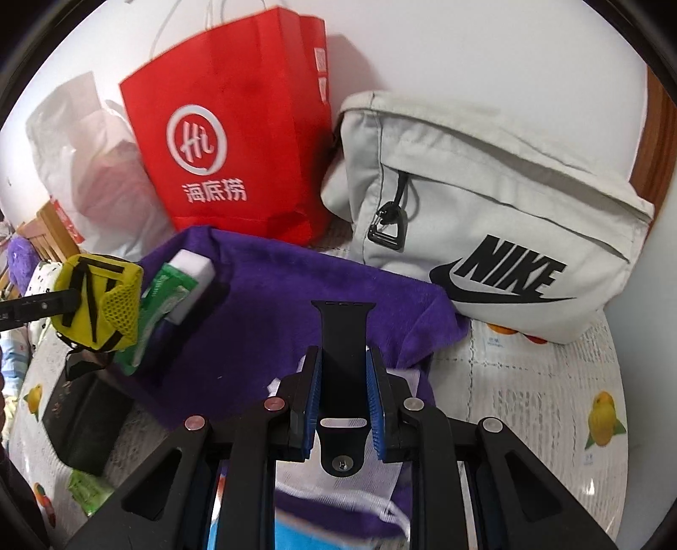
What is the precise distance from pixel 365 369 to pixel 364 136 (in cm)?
17.3

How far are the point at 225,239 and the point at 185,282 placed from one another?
0.078m

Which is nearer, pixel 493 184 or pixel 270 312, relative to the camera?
pixel 493 184

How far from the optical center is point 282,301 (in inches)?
10.09

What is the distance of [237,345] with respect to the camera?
22.5cm

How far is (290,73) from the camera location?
0.532 ft

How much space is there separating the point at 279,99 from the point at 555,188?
23.7 centimetres

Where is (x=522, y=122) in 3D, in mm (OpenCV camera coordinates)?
(165, -153, 162)

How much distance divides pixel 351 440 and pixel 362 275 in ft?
0.533

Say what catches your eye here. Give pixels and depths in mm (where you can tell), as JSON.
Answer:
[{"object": "black box", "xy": [82, 419]}, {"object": "black watch strap", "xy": [343, 337], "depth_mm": 118}, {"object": "grey Nike bag", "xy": [486, 220], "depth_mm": 166}, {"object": "green packet", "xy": [162, 300], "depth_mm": 214}, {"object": "purple cloth", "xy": [275, 297], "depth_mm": 260}]

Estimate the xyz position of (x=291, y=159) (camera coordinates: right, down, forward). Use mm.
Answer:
(-49, -120, 218)

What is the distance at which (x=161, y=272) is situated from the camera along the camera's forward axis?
0.771ft

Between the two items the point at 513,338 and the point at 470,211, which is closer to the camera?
the point at 470,211

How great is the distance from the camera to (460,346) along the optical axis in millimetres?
218

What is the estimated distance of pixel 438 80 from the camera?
21.5 cm

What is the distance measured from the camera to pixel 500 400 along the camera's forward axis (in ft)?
0.590

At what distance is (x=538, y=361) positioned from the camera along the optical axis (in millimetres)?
198

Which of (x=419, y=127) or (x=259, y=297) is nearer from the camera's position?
(x=419, y=127)
